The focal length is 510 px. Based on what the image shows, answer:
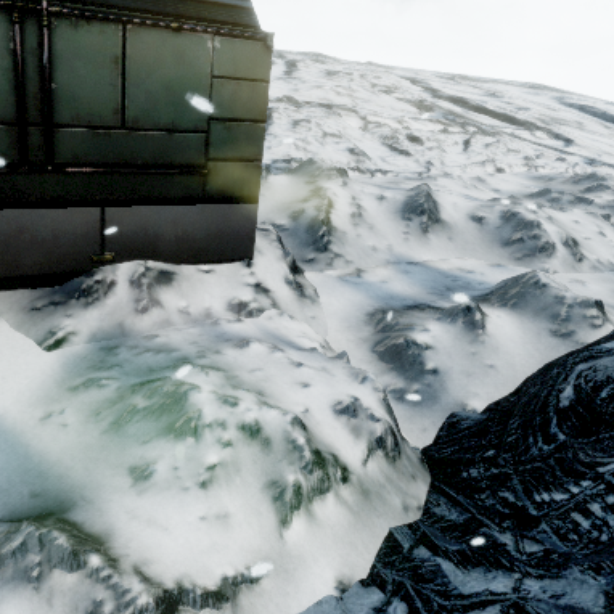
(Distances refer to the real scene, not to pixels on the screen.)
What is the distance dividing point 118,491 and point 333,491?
1.35 meters

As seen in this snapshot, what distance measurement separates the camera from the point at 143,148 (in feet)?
16.2

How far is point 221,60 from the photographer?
197 inches

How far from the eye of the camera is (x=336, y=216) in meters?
8.32

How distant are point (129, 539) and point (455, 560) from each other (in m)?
1.91

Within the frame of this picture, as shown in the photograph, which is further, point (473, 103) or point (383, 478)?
point (473, 103)

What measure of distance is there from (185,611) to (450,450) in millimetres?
2628

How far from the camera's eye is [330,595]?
121 inches

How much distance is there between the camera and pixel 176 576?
265 cm

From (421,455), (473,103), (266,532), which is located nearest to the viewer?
(266,532)

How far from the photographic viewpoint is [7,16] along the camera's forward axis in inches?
152

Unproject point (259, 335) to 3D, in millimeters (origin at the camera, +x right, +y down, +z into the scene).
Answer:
(-486, 252, 5086)

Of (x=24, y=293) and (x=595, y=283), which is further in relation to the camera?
(x=595, y=283)

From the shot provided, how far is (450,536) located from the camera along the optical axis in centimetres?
360

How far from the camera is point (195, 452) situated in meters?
3.26

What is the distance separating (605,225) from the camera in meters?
10.3

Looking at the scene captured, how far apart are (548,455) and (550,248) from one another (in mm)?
5777

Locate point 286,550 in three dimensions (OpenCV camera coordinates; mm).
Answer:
(-138, 1372, 3146)

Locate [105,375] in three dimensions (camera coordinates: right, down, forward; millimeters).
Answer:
(-1652, 543, 4114)

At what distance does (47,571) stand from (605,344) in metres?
4.43

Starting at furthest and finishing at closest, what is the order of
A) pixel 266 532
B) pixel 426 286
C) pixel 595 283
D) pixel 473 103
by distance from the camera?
pixel 473 103 → pixel 595 283 → pixel 426 286 → pixel 266 532

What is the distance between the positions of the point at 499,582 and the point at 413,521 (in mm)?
727

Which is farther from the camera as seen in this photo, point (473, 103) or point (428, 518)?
point (473, 103)
